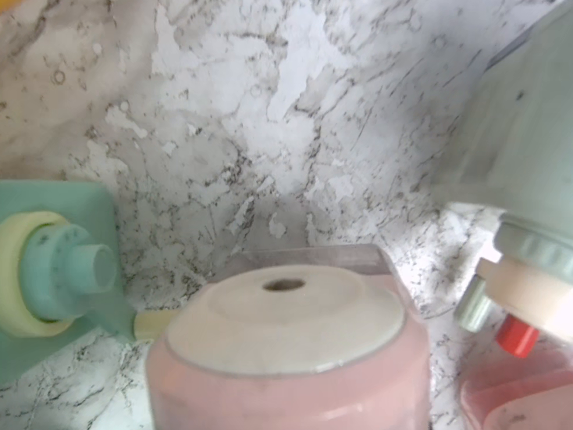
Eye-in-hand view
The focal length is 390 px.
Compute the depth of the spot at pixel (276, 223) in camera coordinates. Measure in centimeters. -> 16.8
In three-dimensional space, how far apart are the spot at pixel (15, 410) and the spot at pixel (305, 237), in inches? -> 6.2
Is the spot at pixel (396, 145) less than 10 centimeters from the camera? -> no
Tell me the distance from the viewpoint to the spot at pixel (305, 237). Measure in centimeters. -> 16.8
